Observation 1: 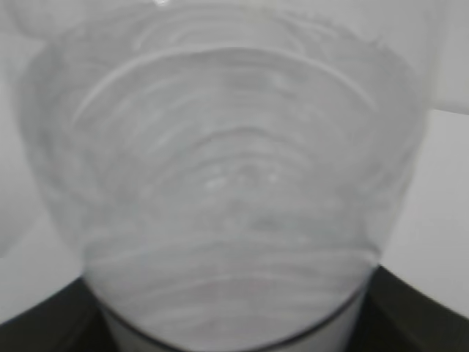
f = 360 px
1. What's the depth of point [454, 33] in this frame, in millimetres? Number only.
338
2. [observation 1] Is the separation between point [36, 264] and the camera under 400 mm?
yes
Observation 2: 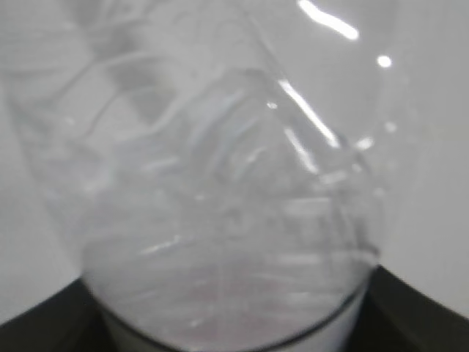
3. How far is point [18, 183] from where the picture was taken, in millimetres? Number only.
229
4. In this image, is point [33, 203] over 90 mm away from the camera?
yes
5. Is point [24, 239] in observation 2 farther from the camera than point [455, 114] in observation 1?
no
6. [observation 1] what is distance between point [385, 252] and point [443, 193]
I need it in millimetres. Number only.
86
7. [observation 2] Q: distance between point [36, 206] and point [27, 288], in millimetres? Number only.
51
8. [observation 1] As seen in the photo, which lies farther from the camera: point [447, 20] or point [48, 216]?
point [447, 20]
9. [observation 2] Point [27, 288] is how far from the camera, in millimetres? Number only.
208
